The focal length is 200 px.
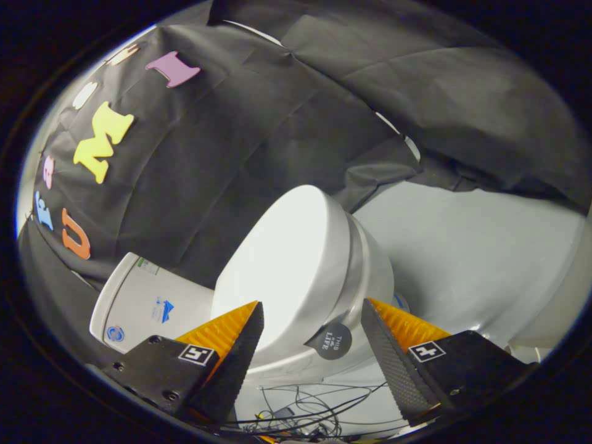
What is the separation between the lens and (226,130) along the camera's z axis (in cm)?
78.8

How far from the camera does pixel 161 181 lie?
77.7 cm

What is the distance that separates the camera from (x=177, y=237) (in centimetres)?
94.3

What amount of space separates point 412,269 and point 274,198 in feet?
2.519

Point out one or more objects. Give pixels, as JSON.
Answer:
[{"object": "round dark sticker", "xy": [332, 341]}]

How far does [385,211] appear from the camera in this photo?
84.4 centimetres

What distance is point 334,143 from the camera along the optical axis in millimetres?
928

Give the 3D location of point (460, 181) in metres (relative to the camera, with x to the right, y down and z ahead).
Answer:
(0.596, -0.176, 0.526)

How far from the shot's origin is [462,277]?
0.360 m

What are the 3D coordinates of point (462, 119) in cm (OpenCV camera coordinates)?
(40.5, -30.2, 29.0)

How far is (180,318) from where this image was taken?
406 mm

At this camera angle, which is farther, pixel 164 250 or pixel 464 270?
pixel 164 250

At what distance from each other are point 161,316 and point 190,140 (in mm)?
807

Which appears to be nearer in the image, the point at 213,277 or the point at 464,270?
the point at 464,270

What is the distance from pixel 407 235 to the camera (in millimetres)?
645

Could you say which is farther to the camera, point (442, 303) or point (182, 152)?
point (182, 152)

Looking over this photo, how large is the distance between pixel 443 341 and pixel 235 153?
986 mm

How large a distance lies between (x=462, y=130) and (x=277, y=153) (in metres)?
0.810
